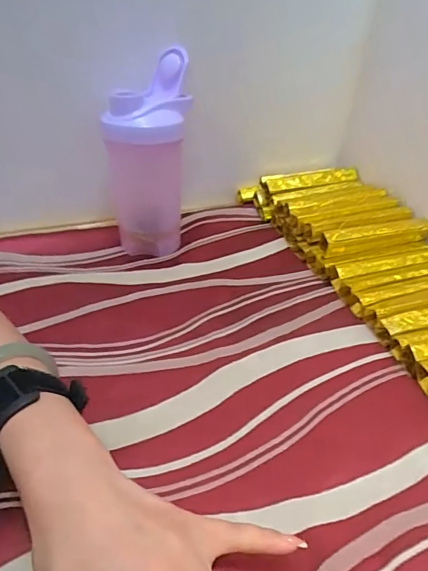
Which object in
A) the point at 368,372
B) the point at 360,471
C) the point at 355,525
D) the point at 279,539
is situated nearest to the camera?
the point at 279,539

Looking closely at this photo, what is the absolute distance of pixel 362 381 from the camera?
0.367m

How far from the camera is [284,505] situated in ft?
0.910

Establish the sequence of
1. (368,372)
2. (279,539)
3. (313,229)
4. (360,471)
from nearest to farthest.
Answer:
(279,539) < (360,471) < (368,372) < (313,229)

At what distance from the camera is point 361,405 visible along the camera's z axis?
345mm

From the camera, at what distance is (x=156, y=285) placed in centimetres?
46.5

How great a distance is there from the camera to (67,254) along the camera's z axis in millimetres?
518

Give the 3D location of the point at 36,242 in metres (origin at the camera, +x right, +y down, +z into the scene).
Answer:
(-0.207, -0.050, 0.522)

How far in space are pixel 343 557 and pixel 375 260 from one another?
0.302 metres

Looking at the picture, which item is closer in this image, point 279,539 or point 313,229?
point 279,539

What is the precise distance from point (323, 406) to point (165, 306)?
0.587 ft

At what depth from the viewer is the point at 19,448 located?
0.826ft

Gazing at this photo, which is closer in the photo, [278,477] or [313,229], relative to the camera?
[278,477]

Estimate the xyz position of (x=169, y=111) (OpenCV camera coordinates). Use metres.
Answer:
(-0.043, -0.171, 0.440)

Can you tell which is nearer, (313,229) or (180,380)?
(180,380)

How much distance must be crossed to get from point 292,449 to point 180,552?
0.399 feet

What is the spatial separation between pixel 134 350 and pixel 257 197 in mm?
299

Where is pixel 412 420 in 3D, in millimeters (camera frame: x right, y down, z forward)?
(147, 100, 331)

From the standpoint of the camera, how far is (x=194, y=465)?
301mm

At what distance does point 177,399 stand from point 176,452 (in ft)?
0.153

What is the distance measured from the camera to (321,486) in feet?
0.944

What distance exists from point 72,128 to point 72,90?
0.081 metres

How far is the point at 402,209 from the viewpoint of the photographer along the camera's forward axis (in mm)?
520
